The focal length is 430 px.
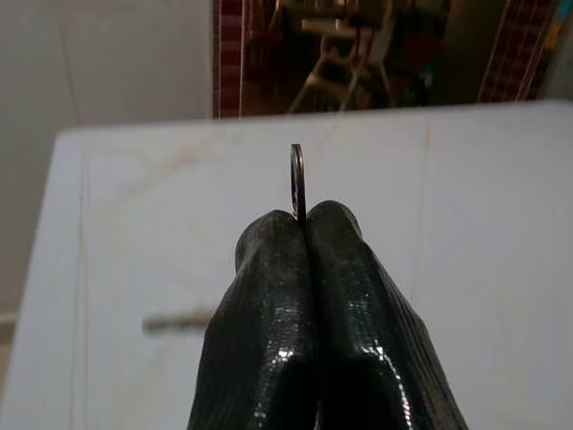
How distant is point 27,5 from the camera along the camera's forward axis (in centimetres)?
78.7

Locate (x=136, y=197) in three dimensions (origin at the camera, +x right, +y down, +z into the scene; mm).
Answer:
(-113, -14, 315)

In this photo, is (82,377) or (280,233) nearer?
(280,233)

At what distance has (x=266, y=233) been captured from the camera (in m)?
0.082

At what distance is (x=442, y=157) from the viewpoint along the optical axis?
0.428 m

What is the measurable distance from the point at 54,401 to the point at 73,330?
3.8 centimetres

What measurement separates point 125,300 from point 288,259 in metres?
0.171

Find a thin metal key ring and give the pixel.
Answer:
[297,179]

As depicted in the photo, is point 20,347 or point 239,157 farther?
point 239,157

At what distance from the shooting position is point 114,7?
81.9 cm

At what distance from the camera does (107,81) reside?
2.858 ft

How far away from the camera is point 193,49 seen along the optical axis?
894mm

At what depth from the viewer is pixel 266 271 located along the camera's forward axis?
0.227ft

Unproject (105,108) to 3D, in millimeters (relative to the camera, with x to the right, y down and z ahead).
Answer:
(-388, -227, 893)

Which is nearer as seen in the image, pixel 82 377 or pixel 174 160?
pixel 82 377

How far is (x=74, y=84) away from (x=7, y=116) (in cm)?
14.8

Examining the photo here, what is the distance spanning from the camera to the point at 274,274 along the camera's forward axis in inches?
2.68

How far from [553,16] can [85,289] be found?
1.374 m
